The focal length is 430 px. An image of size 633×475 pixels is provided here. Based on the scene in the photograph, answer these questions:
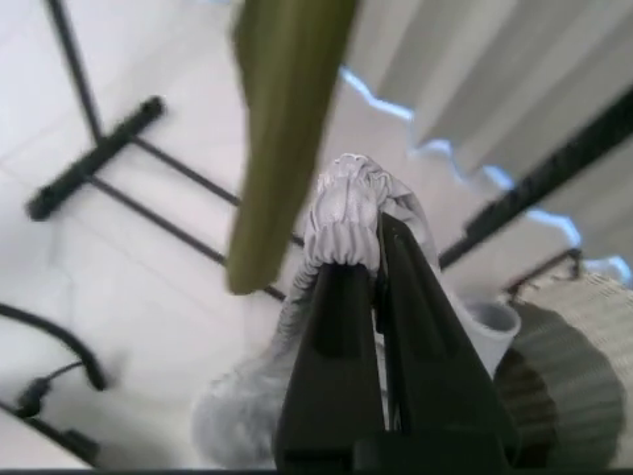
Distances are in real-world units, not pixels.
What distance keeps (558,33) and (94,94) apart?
1.08 metres

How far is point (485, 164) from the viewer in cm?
120.5

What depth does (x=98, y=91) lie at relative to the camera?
107.6 cm

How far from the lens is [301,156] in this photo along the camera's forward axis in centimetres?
37.1

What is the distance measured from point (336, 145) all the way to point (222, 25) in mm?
510

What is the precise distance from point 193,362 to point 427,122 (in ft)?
2.84

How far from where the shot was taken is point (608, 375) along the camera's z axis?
2.487 feet

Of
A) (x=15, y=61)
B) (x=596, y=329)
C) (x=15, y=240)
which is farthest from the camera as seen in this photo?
(x=15, y=61)

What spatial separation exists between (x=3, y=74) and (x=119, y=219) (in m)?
0.47

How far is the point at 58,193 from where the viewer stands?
91.5 centimetres

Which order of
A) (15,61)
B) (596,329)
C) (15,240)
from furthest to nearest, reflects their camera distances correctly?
(15,61) > (15,240) > (596,329)

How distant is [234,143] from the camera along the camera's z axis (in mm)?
1115

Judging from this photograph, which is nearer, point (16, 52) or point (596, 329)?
point (596, 329)

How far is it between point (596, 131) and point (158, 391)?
0.82m

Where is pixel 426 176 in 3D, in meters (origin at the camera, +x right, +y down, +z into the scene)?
(0.322, -0.179, 1.235)

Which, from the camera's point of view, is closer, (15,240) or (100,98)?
(15,240)

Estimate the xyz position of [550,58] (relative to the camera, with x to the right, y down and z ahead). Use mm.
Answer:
(520, -397, 920)

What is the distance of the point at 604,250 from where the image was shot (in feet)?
3.96

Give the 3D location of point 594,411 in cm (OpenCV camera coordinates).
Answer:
(52.1, 32.5, 77.2)

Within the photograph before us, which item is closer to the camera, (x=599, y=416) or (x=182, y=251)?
(x=599, y=416)

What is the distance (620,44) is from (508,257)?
571 mm

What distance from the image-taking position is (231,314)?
3.042ft

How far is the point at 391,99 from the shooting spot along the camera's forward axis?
1.27 meters
